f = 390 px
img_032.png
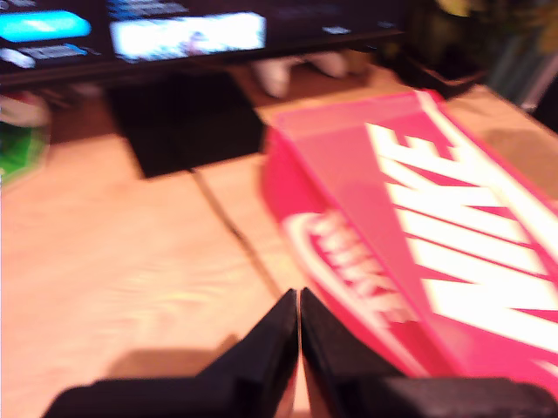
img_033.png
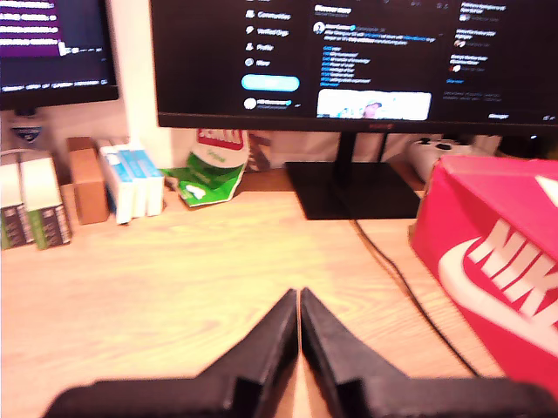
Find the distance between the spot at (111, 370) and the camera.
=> About 30.2 cm.
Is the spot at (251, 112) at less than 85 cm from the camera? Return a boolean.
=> True
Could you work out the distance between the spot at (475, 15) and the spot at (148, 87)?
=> About 43.2 cm.
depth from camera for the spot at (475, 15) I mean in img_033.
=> About 47.4 cm.
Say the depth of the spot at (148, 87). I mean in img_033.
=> About 55.7 cm.
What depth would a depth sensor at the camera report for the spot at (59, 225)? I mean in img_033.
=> About 42.2 cm.
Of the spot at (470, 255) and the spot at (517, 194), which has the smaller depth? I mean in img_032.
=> The spot at (470, 255).
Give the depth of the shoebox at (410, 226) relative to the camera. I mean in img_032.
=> About 33.5 cm.
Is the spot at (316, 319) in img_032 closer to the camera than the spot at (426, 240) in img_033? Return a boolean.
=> True
